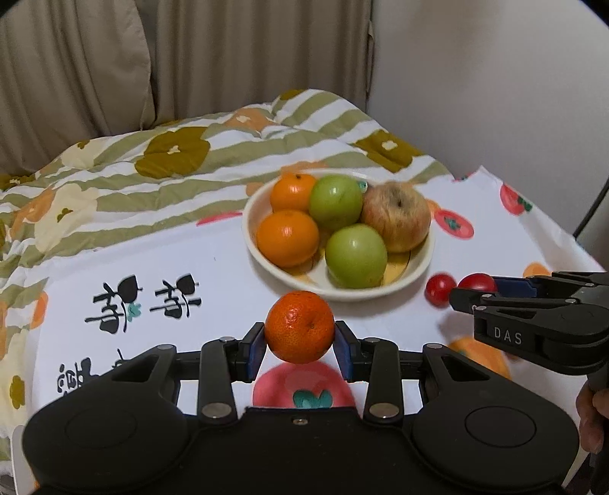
The photo places the point at [333, 209] at a depth of 251 mm.
Relative to the camera, the point at [220, 227] sits at a depth of 321 mm.
Of the point at [400, 87] and the point at [117, 305], the one farther from the camera is the point at [400, 87].
